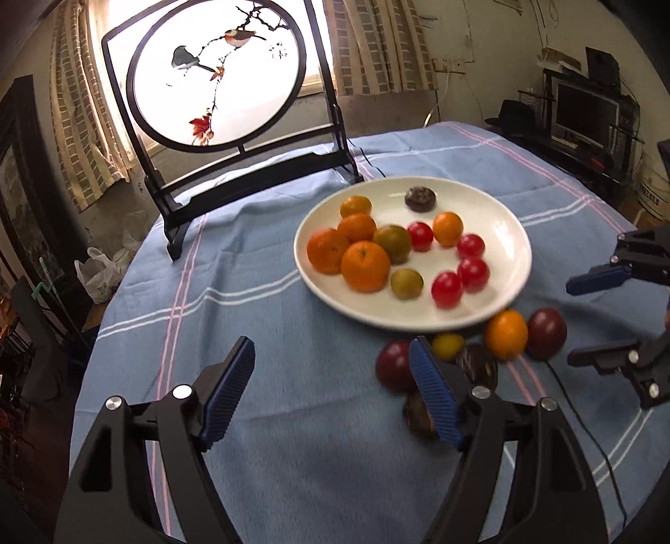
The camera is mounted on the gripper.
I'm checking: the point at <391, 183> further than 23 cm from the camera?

Yes.

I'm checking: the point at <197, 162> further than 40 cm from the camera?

Yes.

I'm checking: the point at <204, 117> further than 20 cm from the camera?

Yes.

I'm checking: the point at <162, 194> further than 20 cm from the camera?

Yes.

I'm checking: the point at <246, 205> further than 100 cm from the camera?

No.

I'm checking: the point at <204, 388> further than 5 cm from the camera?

Yes.

